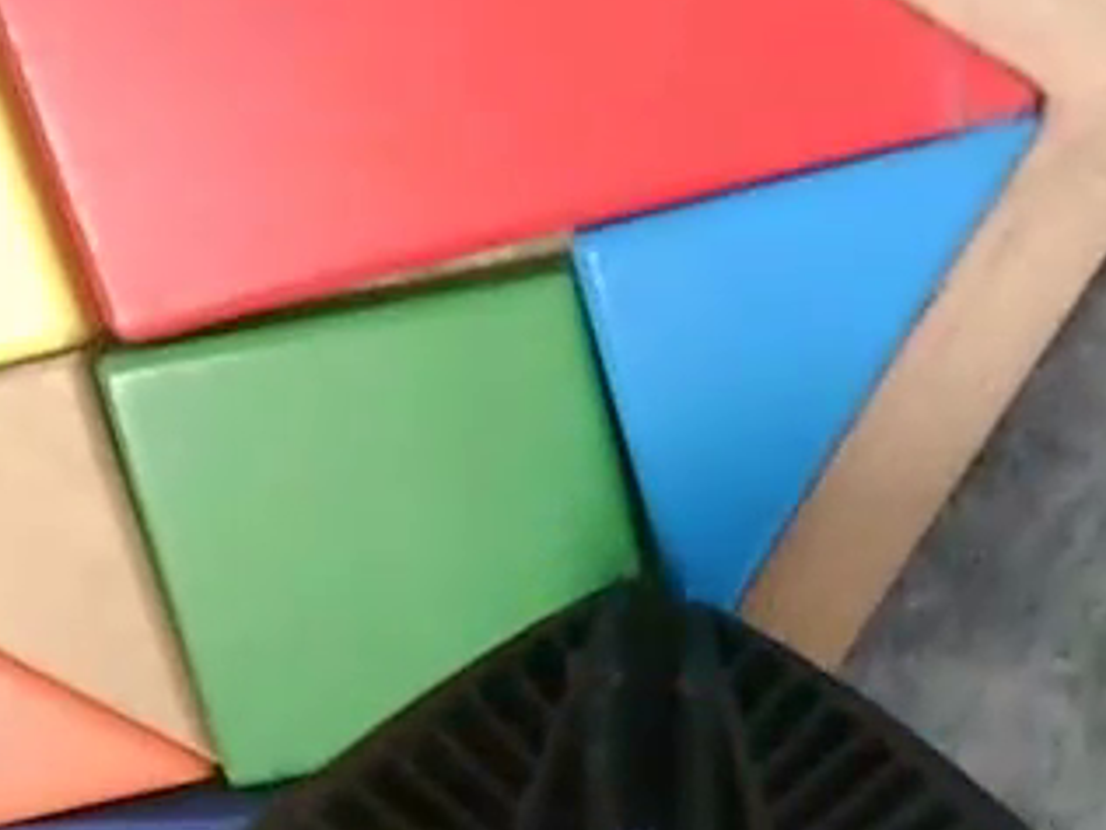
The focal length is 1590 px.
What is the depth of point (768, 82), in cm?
11.5
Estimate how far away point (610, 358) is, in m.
0.120
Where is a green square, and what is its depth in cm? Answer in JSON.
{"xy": [379, 481], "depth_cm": 12.1}
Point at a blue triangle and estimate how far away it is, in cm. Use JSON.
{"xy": [754, 313], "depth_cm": 11.9}
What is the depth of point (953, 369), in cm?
12.1
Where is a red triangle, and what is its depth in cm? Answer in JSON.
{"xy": [358, 8], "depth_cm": 11.3}
